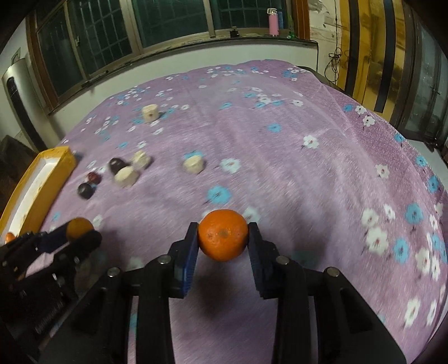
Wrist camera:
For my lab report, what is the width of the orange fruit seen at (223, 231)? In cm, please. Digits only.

3.1

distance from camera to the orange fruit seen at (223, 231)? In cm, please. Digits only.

10.0

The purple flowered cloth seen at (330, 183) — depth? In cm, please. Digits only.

14.6

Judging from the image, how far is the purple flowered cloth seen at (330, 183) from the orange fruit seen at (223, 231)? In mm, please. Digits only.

119

